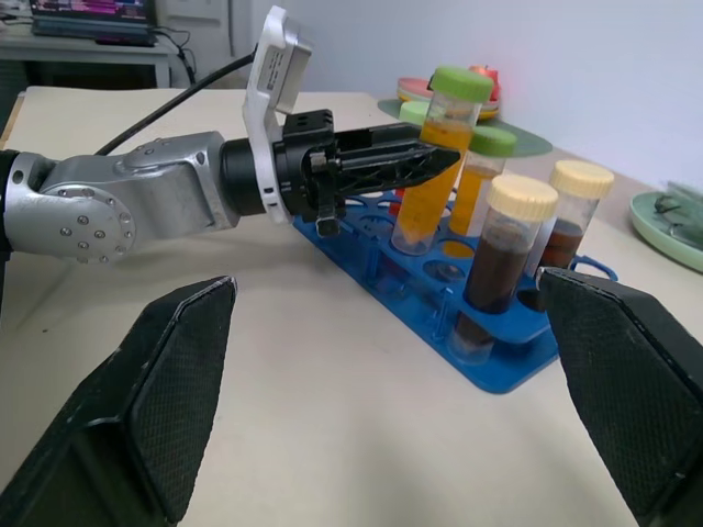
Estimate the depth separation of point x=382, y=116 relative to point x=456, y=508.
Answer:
58.9 cm
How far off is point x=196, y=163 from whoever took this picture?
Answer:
24.8 cm
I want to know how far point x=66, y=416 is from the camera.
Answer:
5.6 cm
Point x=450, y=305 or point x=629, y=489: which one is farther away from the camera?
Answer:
point x=450, y=305
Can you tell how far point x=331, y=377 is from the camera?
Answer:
25.6 cm
